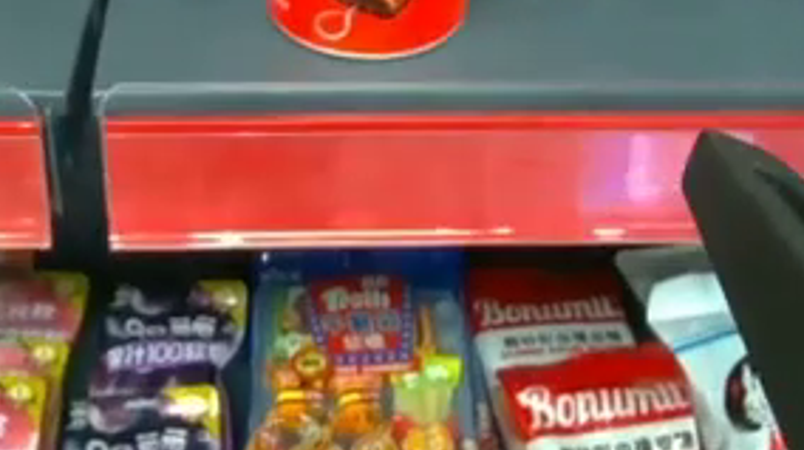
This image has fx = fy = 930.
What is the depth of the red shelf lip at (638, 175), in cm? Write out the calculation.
Actual size ~ 3.8 cm
Endpoints: (638, 118), (638, 242)
Apparent size = 242 - 118 = 124 px
Distance from the camera = focal length * actual size / apparent size = 930 * 3.8 / 124 = 28.5 cm
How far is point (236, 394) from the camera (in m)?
0.653
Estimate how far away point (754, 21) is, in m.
0.302
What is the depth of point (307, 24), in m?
0.286
